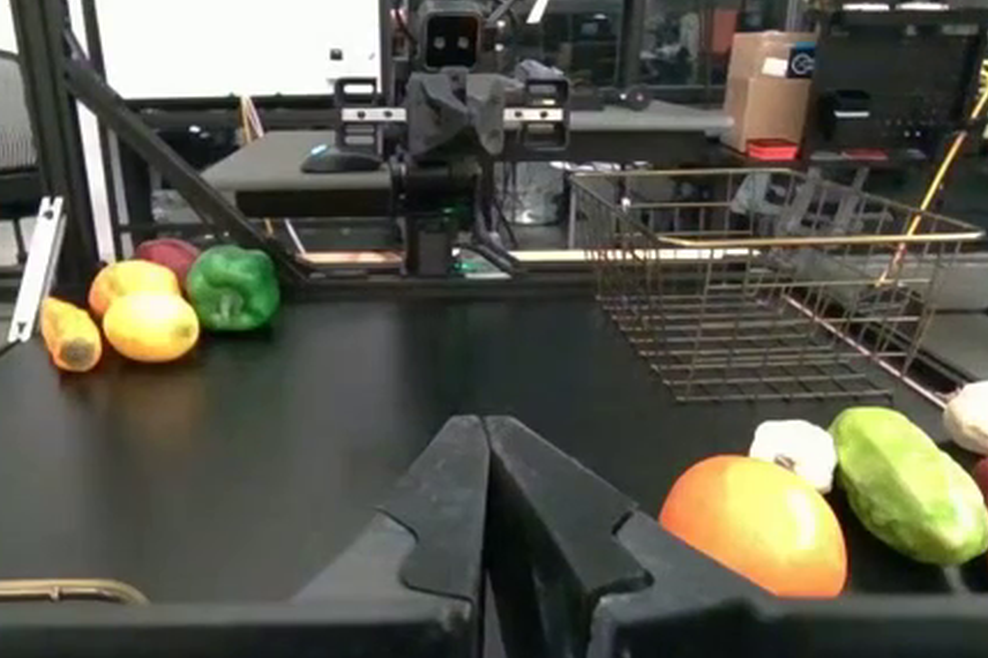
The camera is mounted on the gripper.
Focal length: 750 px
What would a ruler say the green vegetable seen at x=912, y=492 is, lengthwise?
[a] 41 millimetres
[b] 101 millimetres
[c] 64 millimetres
b
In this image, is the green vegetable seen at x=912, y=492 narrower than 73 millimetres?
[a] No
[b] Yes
b
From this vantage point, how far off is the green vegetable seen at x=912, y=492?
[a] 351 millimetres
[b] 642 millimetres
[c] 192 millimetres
a
